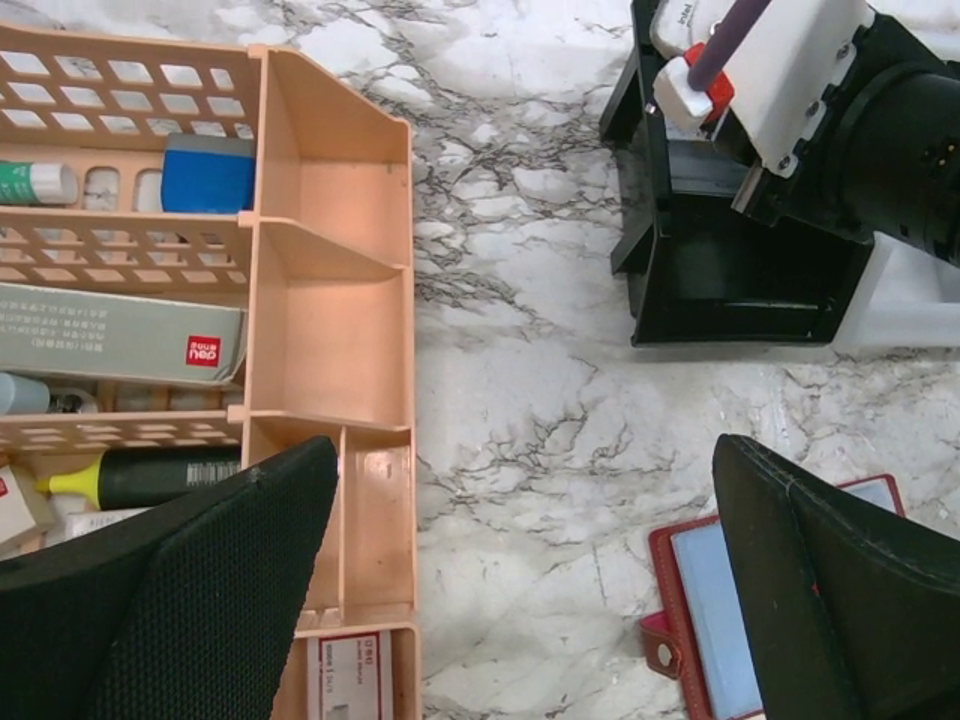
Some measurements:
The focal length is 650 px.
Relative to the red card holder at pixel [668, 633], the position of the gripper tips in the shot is higher.
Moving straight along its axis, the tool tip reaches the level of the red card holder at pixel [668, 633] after 0.03 m.
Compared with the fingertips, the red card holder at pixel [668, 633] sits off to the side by 0.07 m right.
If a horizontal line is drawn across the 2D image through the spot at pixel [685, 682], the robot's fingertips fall above it.
